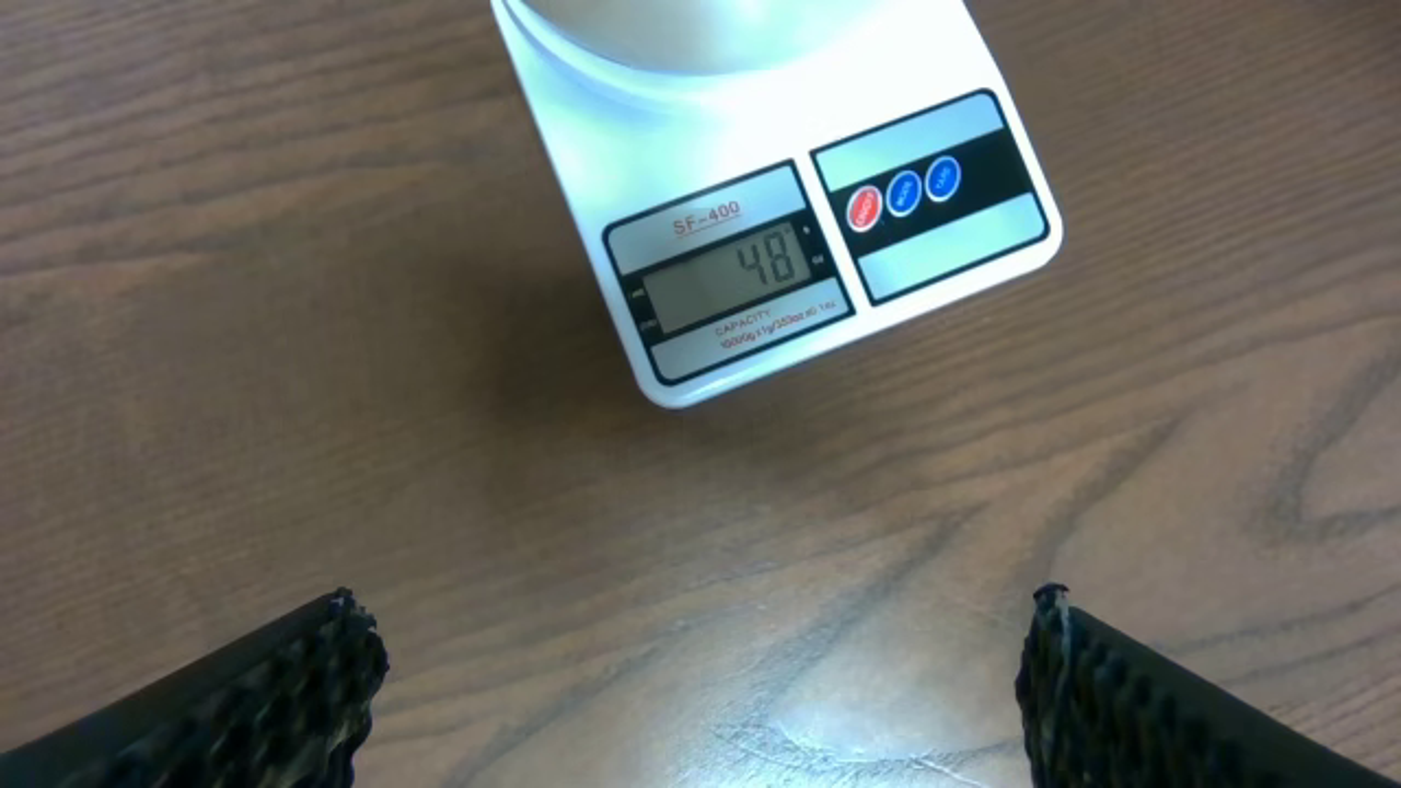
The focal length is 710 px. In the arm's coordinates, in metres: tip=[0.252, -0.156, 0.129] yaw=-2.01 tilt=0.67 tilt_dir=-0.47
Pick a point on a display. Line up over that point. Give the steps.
Display: pixel (740, 272)
Going straight down, the gripper lands at: (687, 589)
Offset right in the image: about 0.015 m
Offset up in the image: about 0.099 m
Image right, in the arm's axes = (cos(yaw), sin(yaw)) = (cos(-2.01), sin(-2.01)) = (-0.425, -0.905)
Image up, in the arm's axes = (-sin(yaw), cos(yaw)) = (0.905, -0.425)
Move = offset right * image right + offset up * image up = 0.015 * (-0.425, -0.905) + 0.099 * (0.905, -0.425) = (0.083, -0.056) m
Target = tip + move = (0.252, -0.156) + (0.083, -0.056) = (0.335, -0.212) m
Length of the move = sqrt(0.083^2 + (-0.056)^2) = 0.100 m
Lined up already (within 0.02 m)? 0.100 >= 0.02, so no
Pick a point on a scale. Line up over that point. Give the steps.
Scale: pixel (811, 195)
Going straight down, the gripper lands at: (687, 589)
Offset right in the image: about 0.038 m
Offset up in the image: about 0.126 m
Image right, in the arm's axes = (cos(yaw), sin(yaw)) = (cos(-2.01), sin(-2.01)) = (-0.425, -0.905)
Image up, in the arm's axes = (-sin(yaw), cos(yaw)) = (0.905, -0.425)
Move = offset right * image right + offset up * image up = 0.038 * (-0.425, -0.905) + 0.126 * (0.905, -0.425) = (0.098, -0.088) m
Target = tip + move = (0.252, -0.156) + (0.098, -0.088) = (0.350, -0.244) m
Length of the move = sqrt(0.098^2 + (-0.088)^2) = 0.132 m
Lined up already (within 0.02 m)? 0.132 >= 0.02, so no
